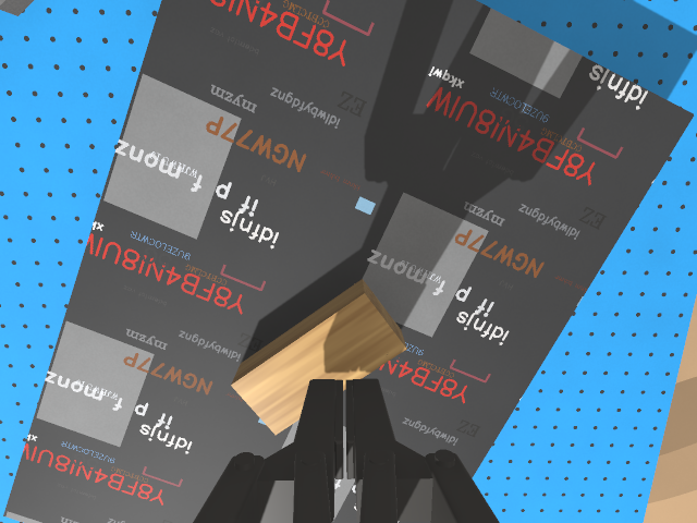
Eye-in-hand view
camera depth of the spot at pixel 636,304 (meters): 0.190
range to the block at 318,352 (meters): 0.151
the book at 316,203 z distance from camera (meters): 0.153
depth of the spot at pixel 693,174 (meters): 0.176
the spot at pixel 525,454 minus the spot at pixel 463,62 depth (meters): 0.066
